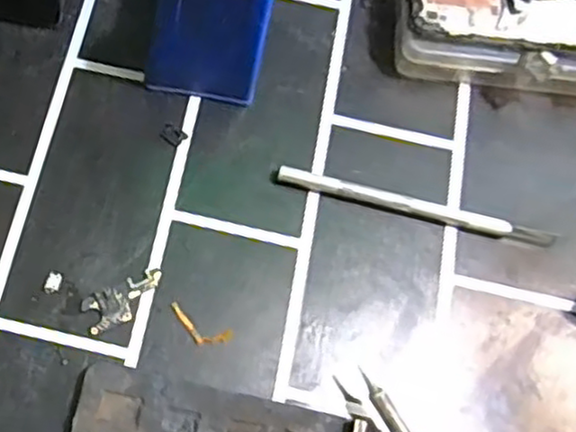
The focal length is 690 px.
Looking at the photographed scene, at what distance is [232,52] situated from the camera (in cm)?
35.3

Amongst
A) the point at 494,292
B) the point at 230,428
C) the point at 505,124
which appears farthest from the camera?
the point at 505,124

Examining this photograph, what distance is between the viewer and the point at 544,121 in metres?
0.426

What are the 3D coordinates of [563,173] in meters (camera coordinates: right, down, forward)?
(0.137, -0.019, 0.412)

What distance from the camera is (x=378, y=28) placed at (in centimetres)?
42.6

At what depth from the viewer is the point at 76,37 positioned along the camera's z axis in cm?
37.8

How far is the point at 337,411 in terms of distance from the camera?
1.052ft

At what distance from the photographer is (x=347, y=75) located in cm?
40.7

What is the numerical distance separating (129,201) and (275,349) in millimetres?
104

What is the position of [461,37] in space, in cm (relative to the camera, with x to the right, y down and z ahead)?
(8.2, -8.9, 39.8)

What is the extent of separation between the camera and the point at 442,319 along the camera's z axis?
1.169 feet

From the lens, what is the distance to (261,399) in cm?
31.4

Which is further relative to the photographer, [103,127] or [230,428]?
[103,127]

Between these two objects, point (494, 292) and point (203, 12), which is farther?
point (494, 292)

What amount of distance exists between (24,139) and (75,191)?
39 millimetres

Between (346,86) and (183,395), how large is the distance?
19.5cm

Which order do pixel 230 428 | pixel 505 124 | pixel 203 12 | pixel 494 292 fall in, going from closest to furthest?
1. pixel 230 428
2. pixel 203 12
3. pixel 494 292
4. pixel 505 124

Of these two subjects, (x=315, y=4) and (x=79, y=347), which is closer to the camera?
(x=79, y=347)

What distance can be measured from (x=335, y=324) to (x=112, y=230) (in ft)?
0.385

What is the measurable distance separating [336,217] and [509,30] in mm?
131

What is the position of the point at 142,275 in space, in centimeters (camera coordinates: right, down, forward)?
(-7.1, 2.9, 32.6)

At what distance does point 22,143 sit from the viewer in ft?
1.118

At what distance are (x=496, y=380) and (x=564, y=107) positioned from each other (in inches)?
6.52
